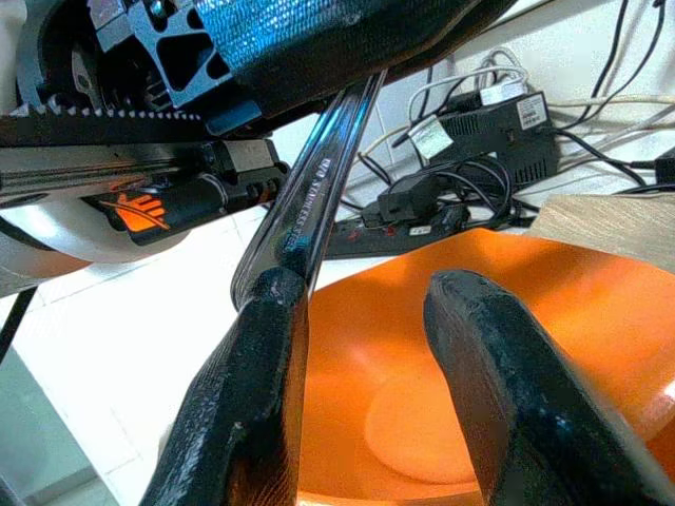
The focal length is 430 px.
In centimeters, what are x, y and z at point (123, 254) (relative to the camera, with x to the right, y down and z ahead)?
(-5.7, 0.2, 11.1)

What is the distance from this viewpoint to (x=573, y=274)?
0.701ft

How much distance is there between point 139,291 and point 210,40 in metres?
0.587

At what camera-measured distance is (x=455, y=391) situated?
0.087 meters

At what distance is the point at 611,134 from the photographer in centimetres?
48.2

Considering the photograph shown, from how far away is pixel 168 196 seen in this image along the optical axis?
94 mm

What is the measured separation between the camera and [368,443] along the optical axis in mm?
214

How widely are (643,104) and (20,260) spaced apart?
0.545m

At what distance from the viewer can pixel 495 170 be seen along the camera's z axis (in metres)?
0.451

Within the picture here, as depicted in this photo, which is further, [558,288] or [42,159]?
[558,288]

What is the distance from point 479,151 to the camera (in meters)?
0.537

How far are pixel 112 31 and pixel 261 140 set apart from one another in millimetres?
38

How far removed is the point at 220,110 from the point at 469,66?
0.685 m

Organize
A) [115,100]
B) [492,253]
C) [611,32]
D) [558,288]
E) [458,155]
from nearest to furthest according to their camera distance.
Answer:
[115,100] → [558,288] → [492,253] → [611,32] → [458,155]

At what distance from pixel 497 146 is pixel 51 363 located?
68.7 cm

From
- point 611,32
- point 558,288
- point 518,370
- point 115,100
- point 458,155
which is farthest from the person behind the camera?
point 458,155

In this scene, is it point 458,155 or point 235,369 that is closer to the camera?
point 235,369

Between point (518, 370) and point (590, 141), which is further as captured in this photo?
point (590, 141)

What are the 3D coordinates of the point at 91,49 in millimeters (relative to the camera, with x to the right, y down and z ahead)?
(-53, -43, 90)

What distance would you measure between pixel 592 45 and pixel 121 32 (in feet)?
1.779

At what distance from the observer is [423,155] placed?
0.575m

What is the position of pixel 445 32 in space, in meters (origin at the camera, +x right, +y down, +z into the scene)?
(0.020, -0.040, 0.078)

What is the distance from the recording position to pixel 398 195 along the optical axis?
44.5cm
